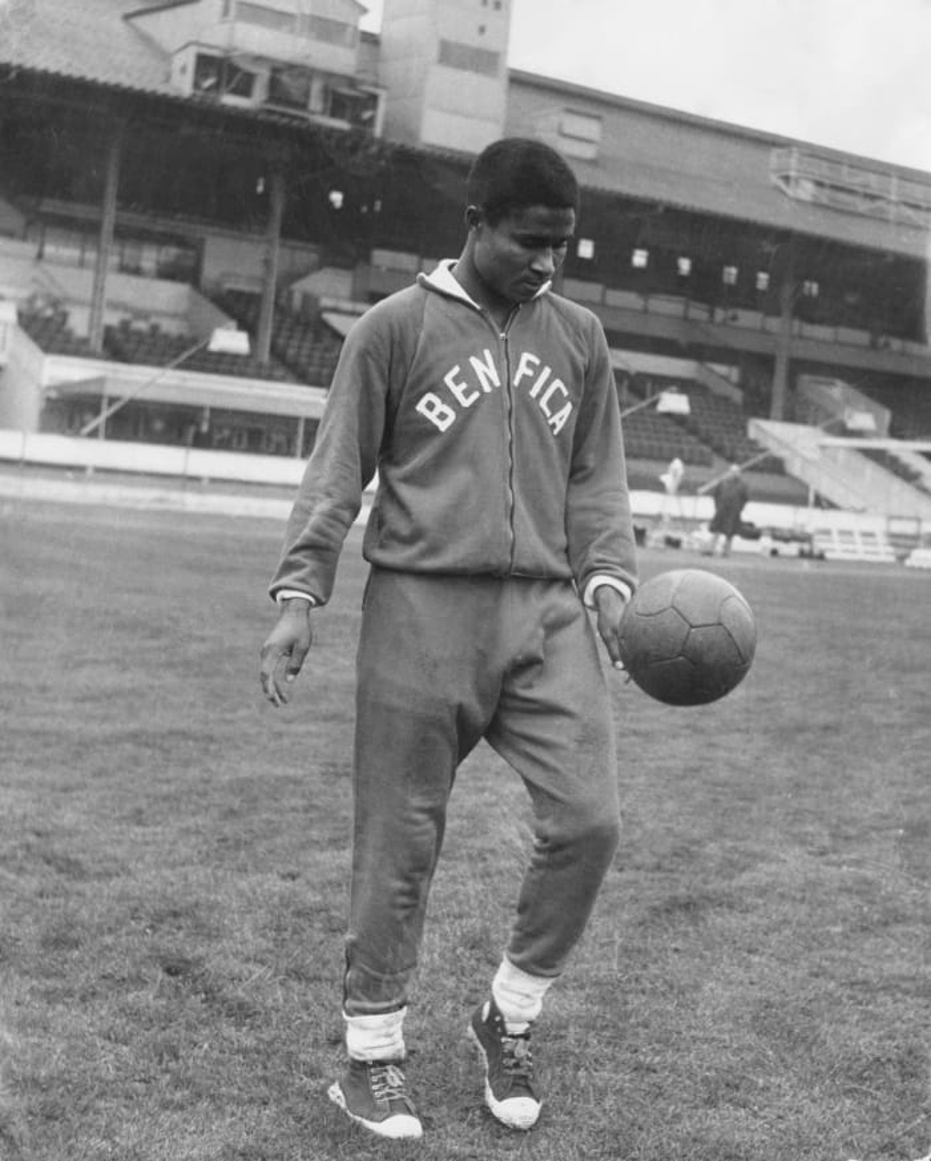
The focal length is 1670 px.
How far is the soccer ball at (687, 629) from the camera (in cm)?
347.7
